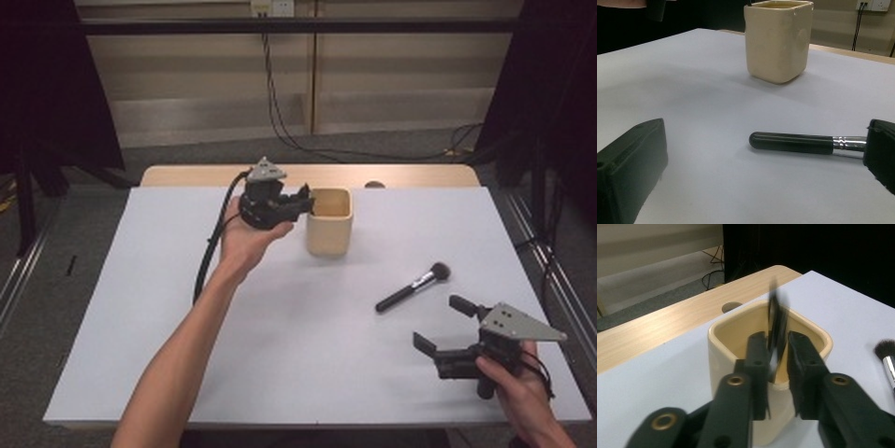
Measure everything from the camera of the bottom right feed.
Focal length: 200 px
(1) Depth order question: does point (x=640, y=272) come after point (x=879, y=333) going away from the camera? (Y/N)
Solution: Y
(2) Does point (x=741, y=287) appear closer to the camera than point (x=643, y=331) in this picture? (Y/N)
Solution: N
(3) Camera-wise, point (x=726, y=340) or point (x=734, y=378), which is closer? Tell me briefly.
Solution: Going with point (x=734, y=378).
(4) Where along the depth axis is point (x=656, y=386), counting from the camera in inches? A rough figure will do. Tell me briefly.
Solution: I'd estimate 9 inches.
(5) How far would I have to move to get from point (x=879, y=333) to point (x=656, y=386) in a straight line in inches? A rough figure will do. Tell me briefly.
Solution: About 14 inches, straight-line.
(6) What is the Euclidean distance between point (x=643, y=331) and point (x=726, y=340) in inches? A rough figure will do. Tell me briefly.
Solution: Straight line: 8 inches.
